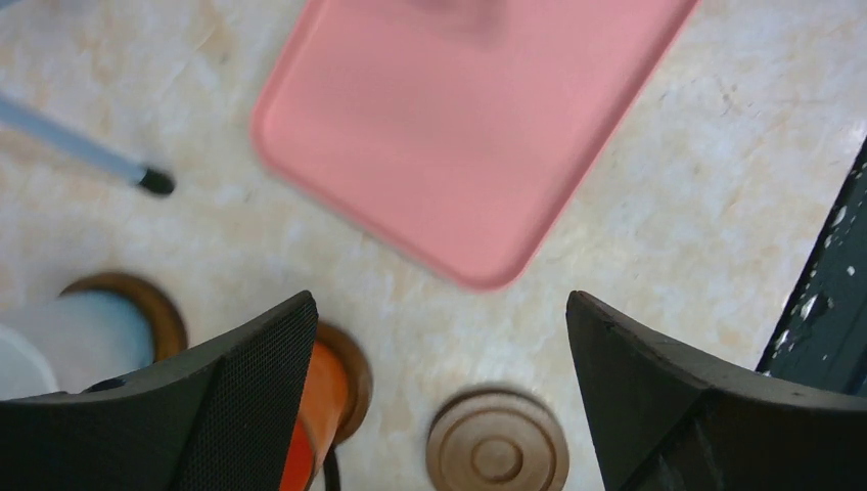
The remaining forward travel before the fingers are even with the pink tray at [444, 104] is 19.2cm.
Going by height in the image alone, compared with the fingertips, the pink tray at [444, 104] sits higher.
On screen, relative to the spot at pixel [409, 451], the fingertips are higher.
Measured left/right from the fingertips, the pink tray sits 0.2cm right.
